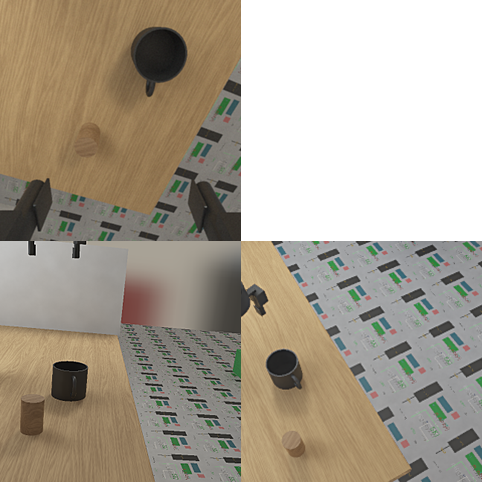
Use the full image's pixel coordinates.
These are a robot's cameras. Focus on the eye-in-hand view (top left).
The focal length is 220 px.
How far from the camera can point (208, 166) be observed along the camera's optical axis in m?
1.298

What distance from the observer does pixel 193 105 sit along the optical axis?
1.616ft

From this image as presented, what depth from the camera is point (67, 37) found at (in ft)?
1.421

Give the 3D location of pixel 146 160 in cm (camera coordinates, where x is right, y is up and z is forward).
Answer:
(6.5, -9.9, 54.8)

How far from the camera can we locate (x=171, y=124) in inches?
20.08

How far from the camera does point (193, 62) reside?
1.491 feet

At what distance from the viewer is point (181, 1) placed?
41.1 cm

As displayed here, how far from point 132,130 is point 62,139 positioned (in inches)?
6.58

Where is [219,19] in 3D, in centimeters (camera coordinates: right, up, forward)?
(19.1, 19.6, 42.3)

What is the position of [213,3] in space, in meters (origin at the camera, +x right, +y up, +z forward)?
(0.175, 0.220, 0.412)

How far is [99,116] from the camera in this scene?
500 millimetres

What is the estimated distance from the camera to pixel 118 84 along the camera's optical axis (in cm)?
47.2

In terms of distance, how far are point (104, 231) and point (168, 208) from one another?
46.4 centimetres

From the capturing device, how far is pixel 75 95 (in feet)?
1.574
